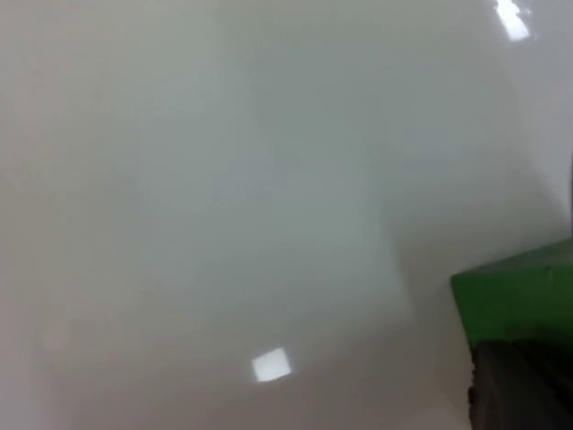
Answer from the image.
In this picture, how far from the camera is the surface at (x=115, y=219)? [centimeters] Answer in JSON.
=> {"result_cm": 12.1}
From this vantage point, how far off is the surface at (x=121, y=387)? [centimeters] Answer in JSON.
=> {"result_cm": 11.5}
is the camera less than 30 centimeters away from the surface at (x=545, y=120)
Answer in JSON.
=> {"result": true}
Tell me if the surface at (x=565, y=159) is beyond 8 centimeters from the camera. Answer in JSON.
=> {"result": true}
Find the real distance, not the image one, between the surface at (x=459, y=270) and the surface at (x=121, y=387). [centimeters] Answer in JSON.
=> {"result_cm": 8.8}
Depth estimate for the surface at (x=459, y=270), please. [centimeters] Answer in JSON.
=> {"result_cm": 14.7}
